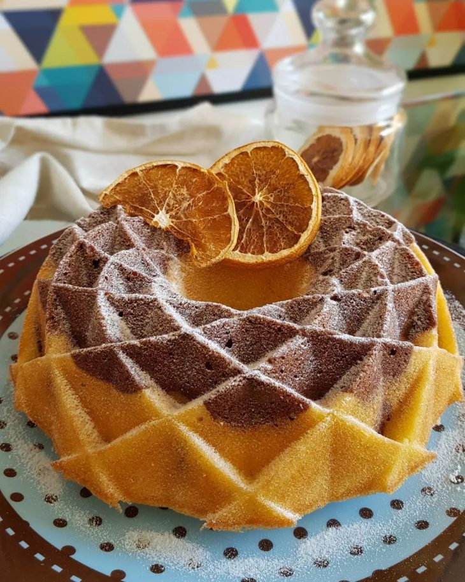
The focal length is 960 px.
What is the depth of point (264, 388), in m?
0.444
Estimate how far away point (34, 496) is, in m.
0.459
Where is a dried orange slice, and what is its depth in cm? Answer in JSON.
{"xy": [180, 204], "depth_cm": 52.4}
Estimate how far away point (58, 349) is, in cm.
48.2
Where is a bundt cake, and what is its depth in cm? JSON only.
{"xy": [238, 366], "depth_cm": 45.4}
